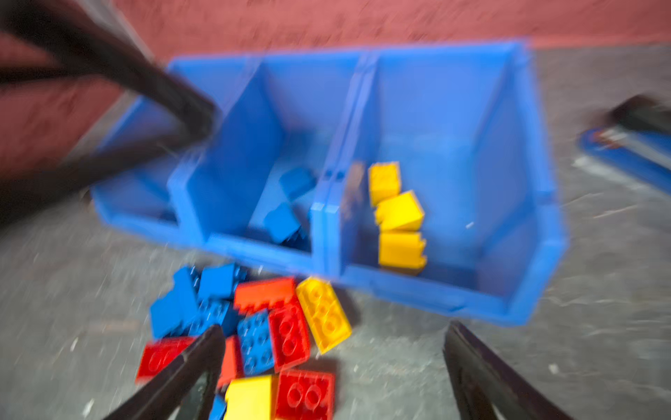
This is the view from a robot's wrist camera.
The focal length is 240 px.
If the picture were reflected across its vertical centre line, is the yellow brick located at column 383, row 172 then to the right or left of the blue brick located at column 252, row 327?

left

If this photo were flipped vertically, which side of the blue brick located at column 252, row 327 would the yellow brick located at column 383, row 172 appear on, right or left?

right

